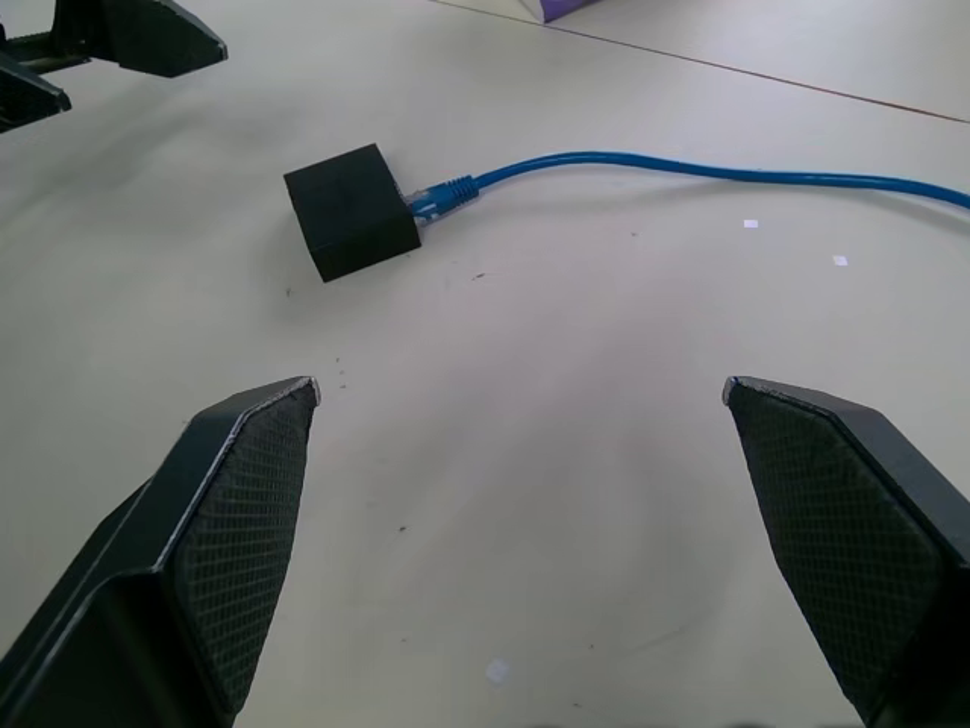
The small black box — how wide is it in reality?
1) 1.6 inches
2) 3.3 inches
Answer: 1) 1.6 inches
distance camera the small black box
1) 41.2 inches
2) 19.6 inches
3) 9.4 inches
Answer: 3) 9.4 inches
